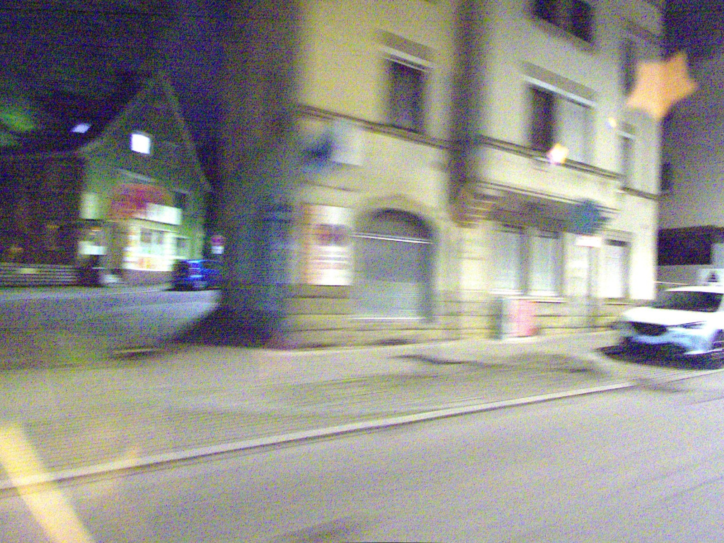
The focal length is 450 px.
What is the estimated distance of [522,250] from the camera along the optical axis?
1149 cm

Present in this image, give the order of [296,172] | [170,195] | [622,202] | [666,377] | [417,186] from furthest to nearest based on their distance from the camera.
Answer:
[170,195] → [622,202] → [417,186] → [296,172] → [666,377]

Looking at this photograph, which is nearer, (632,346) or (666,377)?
(666,377)

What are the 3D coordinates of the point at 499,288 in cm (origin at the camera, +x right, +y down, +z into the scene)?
(356, 43, 1128)

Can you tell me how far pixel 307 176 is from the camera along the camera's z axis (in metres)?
8.68

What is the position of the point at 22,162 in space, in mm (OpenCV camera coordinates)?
(-19048, -5928, 26618)

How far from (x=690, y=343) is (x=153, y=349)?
9816 millimetres

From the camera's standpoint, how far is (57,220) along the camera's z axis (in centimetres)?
2561

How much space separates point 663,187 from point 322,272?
56.2 ft

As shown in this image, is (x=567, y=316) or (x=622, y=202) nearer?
(x=567, y=316)

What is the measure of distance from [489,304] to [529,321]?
4.55ft

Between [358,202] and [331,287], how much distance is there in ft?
5.81

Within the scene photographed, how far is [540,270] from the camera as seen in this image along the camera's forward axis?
39.5ft

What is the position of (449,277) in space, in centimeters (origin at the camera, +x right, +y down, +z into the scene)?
(205, 13, 1026)

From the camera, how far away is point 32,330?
32.4ft

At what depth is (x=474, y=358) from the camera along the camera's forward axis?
7911mm

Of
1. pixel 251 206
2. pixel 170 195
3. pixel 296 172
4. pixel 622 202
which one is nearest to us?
pixel 296 172

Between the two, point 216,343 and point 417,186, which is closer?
point 216,343

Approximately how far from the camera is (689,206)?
57.0ft

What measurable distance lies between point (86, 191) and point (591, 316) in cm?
2535

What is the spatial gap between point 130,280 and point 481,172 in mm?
22743

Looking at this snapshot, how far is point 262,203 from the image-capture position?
10926 millimetres

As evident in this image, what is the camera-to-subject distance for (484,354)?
8.38 metres
